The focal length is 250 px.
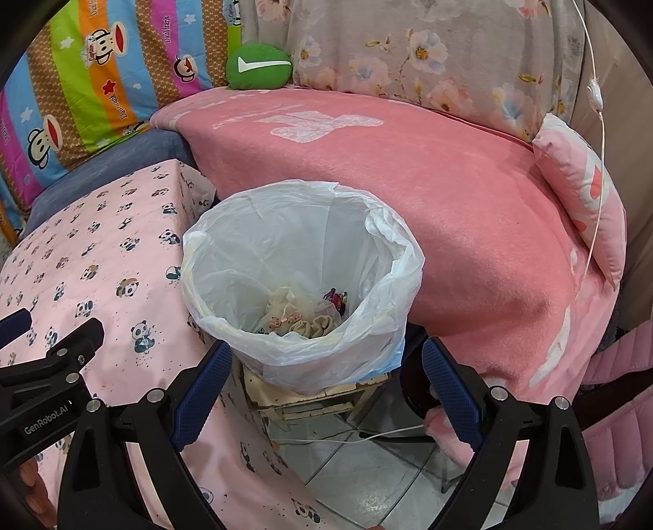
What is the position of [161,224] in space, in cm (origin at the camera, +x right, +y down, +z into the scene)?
(-23.9, -7.2, 30.2)

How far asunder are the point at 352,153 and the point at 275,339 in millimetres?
328

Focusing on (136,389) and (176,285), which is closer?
(136,389)

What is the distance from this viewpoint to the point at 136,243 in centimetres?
27.4

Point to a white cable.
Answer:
(398, 431)

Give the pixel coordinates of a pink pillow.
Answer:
[579,191]

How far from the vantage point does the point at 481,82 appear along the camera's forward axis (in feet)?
1.73

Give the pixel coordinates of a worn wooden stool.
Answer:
[314,398]

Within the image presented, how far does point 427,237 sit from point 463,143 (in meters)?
0.38

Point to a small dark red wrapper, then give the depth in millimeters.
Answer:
[336,295], 450 millimeters

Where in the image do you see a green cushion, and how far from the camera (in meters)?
[258, 65], 0.913 meters

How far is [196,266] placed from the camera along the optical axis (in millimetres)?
240

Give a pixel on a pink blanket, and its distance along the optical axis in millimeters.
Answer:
[408, 162], 372 millimeters

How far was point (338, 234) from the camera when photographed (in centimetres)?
37.1

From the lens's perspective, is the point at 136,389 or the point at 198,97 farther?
the point at 198,97

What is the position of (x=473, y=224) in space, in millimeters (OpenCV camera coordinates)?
(179, -62, 272)

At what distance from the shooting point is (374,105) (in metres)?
0.68

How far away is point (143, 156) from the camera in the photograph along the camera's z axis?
2.032ft

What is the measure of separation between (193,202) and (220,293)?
393 mm

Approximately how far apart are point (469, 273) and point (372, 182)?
0.17m

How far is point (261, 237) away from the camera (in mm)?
371

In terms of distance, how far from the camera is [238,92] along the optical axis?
89.1 centimetres

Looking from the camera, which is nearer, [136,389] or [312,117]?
[136,389]
